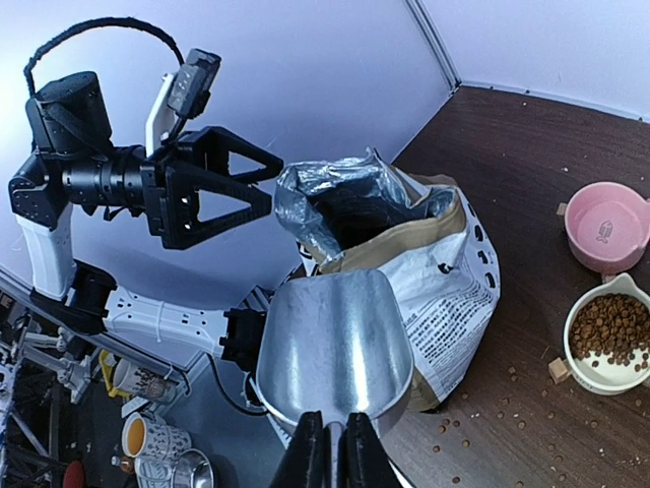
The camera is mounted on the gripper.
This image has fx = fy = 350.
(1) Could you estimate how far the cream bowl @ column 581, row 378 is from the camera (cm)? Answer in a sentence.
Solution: The camera sees the cream bowl @ column 581, row 378 at a depth of 28.2 cm.
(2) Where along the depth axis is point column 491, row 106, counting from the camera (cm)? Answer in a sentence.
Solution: From where the picture was taken, point column 491, row 106 is about 67.0 cm away.
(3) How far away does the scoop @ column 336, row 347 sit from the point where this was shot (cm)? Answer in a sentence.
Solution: The camera sees the scoop @ column 336, row 347 at a depth of 12.0 cm.
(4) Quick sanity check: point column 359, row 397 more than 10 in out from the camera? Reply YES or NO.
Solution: NO
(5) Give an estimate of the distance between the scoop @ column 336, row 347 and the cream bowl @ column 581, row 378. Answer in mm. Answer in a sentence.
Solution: A string stretched from the scoop @ column 336, row 347 to the cream bowl @ column 581, row 378 would measure 332 mm.
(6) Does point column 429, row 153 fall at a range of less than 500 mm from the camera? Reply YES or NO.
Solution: NO
